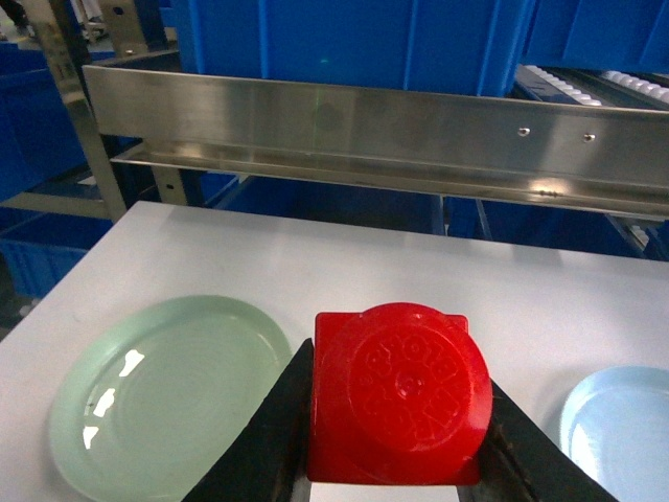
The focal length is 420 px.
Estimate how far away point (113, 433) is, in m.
0.317
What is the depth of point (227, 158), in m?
0.464
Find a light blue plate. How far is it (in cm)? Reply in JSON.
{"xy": [619, 430], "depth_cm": 32.7}
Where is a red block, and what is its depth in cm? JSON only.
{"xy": [395, 393], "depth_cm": 6.8}
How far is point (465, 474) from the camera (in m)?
0.078
